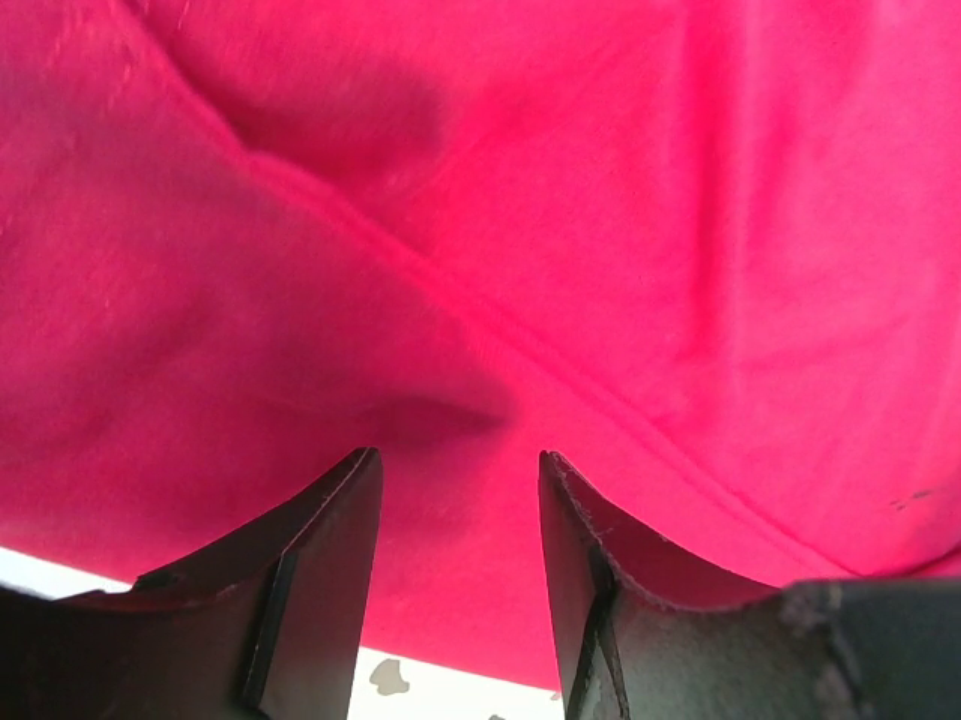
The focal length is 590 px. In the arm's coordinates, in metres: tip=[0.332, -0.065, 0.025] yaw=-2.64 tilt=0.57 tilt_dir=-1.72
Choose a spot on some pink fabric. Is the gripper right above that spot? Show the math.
Pink fabric: at (638, 239)
Going straight down, the gripper lands at: (444, 440)
Error right in the image: about 0.057 m
Error up in the image: about 0.051 m
Image right, in the arm's axes = (cos(yaw), sin(yaw)) = (cos(-2.64), sin(-2.64)) = (-0.877, -0.481)
Image up, in the arm's axes = (-sin(yaw), cos(yaw)) = (0.481, -0.877)
Move = error right * image right + error up * image up = 0.057 * (-0.877, -0.481) + 0.051 * (0.481, -0.877) = (-0.025, -0.072) m
Target = tip + move = (0.332, -0.065) + (-0.025, -0.072) = (0.307, -0.137) m
Length of the move = sqrt((-0.025)^2 + (-0.072)^2) = 0.076 m
Lined up (within 0.02 m)? 0.076 >= 0.02, so no
